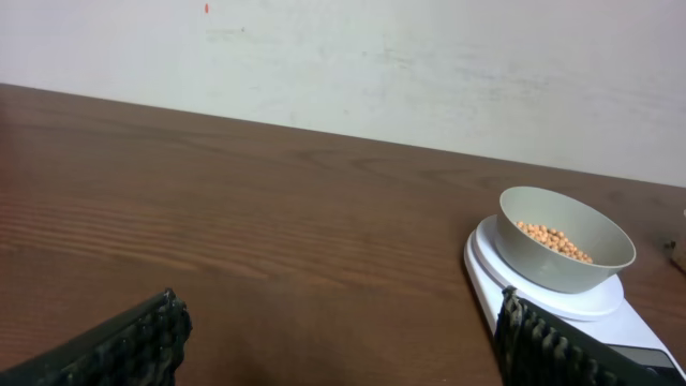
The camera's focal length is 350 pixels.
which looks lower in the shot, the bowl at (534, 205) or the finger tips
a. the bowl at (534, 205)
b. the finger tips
b
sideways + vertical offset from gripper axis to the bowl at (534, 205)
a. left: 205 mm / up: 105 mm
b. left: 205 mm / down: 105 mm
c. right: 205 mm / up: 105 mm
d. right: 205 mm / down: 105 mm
d
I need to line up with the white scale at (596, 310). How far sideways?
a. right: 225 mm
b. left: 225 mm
a
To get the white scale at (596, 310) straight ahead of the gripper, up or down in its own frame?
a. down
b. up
a
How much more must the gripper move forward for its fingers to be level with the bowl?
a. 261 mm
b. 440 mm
a
